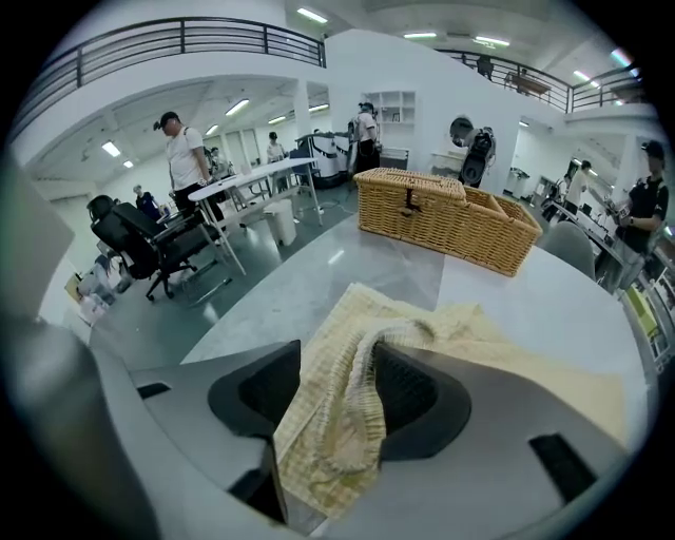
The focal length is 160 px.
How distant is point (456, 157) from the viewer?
2.081m

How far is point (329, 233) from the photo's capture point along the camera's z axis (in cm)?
30.6

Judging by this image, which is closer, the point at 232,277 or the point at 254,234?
the point at 232,277

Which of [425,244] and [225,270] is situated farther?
[225,270]

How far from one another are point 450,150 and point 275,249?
3.492 metres

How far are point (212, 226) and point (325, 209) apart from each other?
1.523 metres

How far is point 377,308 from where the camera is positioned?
152mm

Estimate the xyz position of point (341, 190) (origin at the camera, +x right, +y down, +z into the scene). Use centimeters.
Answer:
(7.3, -147.0, 289.9)

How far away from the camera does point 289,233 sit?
5.104 feet

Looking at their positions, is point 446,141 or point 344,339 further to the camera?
point 446,141

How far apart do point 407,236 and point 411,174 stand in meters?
0.126

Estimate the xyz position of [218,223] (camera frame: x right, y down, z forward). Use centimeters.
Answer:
(-101.5, -37.1, 115.3)

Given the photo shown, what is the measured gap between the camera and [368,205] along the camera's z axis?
26.7cm

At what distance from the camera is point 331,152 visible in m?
2.675

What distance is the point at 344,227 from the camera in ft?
1.047

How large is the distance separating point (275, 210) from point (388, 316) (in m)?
1.432

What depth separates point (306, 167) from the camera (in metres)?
1.464

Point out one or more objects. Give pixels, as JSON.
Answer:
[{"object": "pants", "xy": [354, 400]}]
